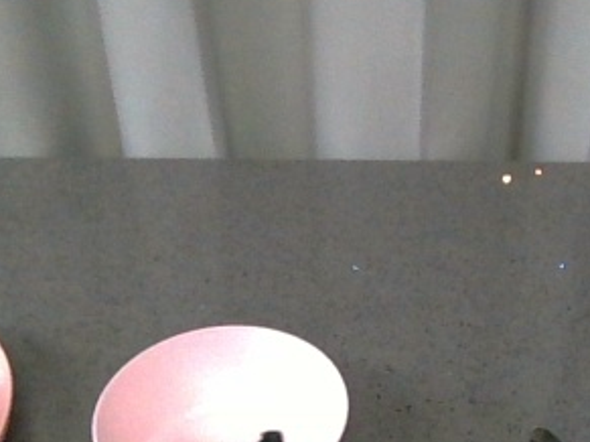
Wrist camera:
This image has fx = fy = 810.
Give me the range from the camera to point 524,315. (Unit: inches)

20.3

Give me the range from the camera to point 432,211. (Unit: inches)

25.4

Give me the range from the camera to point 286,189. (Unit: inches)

27.1

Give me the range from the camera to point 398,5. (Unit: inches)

25.0

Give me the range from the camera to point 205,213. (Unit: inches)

25.8

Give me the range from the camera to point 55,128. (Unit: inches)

30.1

